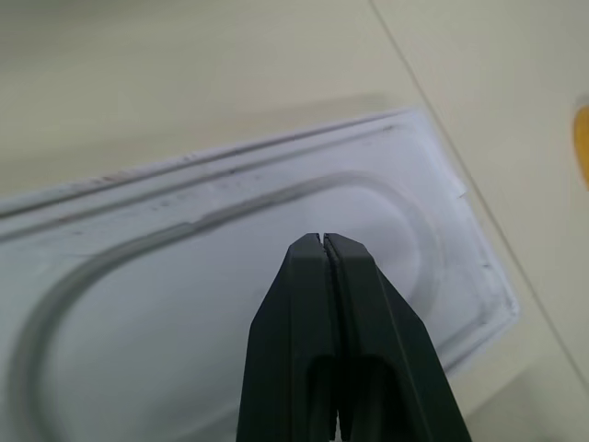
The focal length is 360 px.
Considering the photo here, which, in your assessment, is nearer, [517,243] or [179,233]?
[179,233]

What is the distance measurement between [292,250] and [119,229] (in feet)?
0.170

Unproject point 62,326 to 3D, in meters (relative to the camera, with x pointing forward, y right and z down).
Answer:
(0.086, -0.055, 0.025)

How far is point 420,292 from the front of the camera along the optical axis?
138 mm

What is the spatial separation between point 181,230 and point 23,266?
0.040 metres

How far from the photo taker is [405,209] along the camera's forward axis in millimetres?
151

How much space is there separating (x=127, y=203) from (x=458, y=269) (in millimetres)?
135

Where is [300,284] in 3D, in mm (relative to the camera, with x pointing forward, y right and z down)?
(70, 2, 12)

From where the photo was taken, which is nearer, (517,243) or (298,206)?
(298,206)

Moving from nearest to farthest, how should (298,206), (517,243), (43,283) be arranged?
(43,283)
(298,206)
(517,243)

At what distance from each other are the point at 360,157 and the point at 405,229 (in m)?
0.035

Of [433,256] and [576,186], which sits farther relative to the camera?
[576,186]

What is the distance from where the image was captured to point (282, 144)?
0.451 feet

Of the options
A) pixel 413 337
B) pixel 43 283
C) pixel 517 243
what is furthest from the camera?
pixel 517 243

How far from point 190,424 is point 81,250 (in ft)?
0.170

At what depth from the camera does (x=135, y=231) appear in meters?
0.102

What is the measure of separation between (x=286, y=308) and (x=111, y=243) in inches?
2.28

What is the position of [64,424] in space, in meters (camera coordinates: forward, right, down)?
(0.082, -0.051, 0.047)

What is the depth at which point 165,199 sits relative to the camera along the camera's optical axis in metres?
0.109

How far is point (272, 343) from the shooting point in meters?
0.061

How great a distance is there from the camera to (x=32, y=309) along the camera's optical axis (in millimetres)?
87

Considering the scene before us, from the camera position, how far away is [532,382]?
0.165 meters

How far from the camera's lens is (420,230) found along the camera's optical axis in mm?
151
